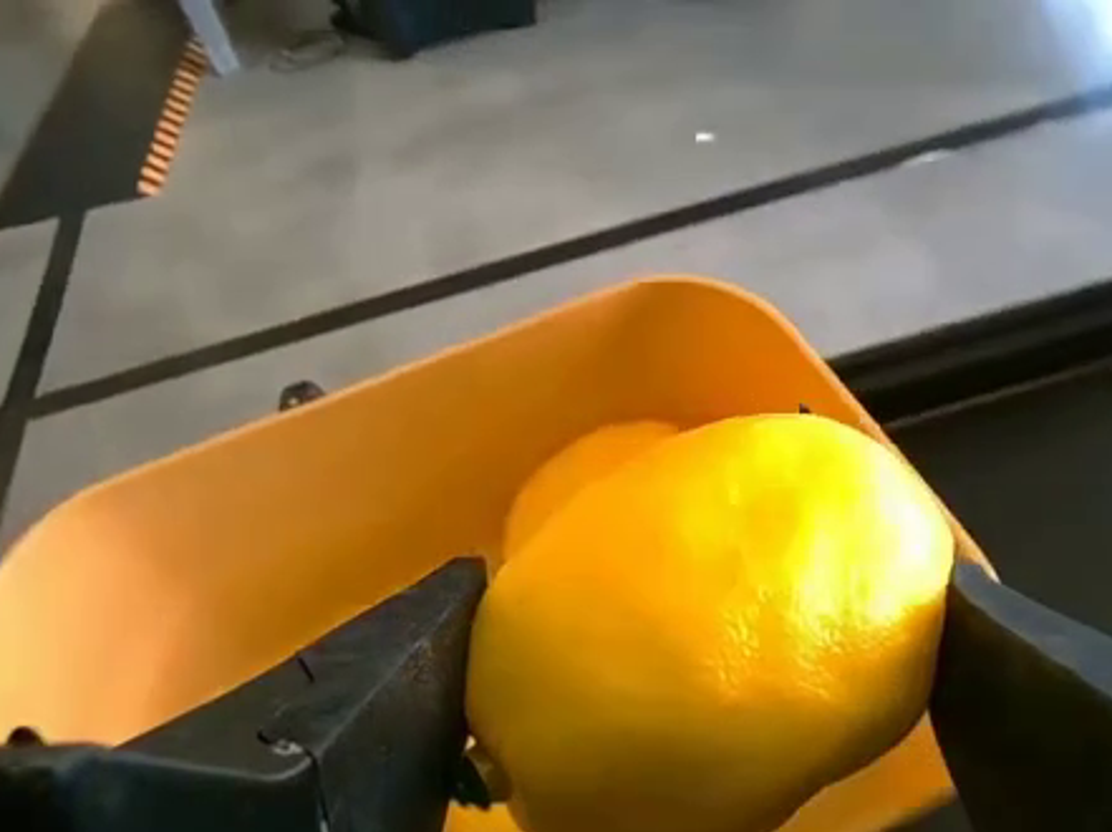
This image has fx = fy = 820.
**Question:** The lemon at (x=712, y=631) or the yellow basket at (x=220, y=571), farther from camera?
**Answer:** The yellow basket

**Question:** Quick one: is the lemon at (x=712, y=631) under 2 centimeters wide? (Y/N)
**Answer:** N

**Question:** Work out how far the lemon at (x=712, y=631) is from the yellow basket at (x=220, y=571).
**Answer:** 190 millimeters

